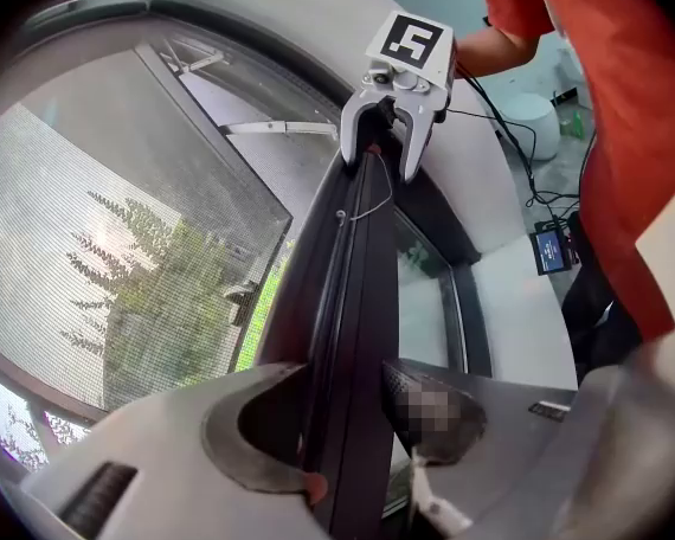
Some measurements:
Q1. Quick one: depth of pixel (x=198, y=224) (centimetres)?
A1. 37.4 centimetres

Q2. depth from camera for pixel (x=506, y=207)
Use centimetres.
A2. 47.3 centimetres

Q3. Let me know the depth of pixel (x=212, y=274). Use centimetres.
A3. 39.3 centimetres

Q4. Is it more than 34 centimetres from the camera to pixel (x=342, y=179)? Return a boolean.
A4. false

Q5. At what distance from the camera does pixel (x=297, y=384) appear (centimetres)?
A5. 8.2 centimetres

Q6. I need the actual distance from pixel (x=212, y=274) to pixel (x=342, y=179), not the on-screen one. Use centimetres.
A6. 39.4 centimetres

